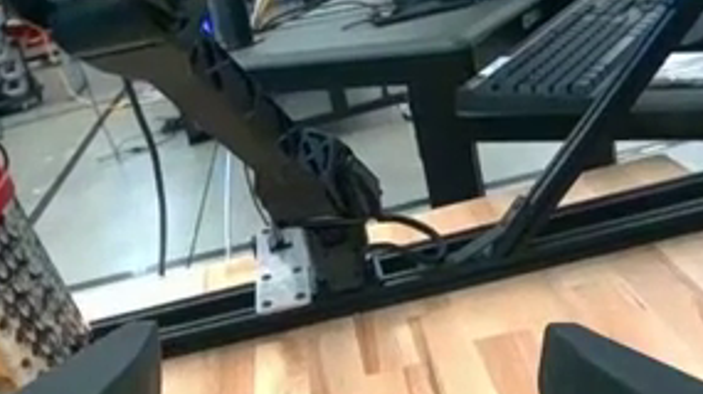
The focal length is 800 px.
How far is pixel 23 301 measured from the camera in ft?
1.85

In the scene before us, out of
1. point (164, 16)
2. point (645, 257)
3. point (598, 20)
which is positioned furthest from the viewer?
point (598, 20)

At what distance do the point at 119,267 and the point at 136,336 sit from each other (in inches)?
119.25

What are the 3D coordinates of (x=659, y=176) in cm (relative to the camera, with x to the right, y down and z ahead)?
(30.3, -2.0, 82.0)

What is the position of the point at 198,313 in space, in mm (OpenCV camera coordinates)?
(-144, 110, 737)

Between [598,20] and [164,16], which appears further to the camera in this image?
[598,20]

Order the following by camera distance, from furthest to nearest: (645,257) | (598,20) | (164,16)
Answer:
(598,20) → (645,257) → (164,16)

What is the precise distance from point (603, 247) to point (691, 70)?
0.945 ft

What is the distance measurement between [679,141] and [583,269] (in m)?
0.26

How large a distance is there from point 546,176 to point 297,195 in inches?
9.07

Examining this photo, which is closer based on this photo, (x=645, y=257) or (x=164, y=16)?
(x=164, y=16)

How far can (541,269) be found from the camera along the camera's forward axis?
70.6 cm

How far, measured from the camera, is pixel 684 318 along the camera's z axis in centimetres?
60.0

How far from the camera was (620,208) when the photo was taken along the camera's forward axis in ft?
2.46

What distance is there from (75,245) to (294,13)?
2315 mm

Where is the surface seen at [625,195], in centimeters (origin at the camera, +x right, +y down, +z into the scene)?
(24.9, 0.0, 75.7)

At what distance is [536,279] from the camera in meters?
0.69

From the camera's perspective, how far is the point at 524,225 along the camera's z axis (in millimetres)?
716

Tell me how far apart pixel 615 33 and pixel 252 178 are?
1.886 feet

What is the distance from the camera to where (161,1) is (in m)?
0.45

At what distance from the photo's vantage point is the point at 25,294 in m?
0.57

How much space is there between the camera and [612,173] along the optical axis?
852 mm
